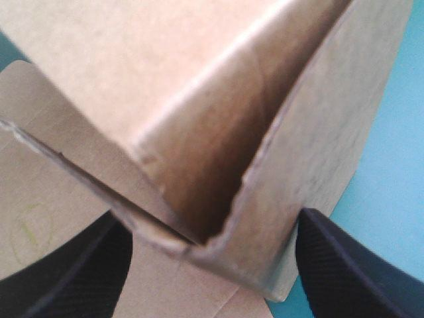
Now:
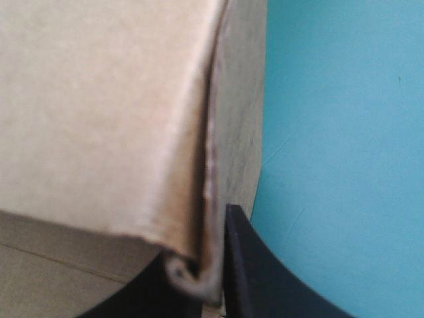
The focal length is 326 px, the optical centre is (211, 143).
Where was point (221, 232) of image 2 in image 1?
on the gripper
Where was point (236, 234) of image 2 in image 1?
on the gripper
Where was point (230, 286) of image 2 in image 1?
on the gripper
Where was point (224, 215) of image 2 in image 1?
on the gripper
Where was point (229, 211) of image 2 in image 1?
on the gripper
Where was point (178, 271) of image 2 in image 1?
on the gripper
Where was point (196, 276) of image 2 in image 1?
on the gripper
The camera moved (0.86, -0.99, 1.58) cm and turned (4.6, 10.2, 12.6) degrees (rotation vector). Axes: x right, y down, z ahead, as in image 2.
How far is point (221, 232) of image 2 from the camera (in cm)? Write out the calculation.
In image 1: it moves with the camera, so can't triangulate
Estimated depth: about 9.7 cm
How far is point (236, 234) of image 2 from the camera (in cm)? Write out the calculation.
In image 1: it moves with the camera, so can't triangulate
Estimated depth: about 9.6 cm
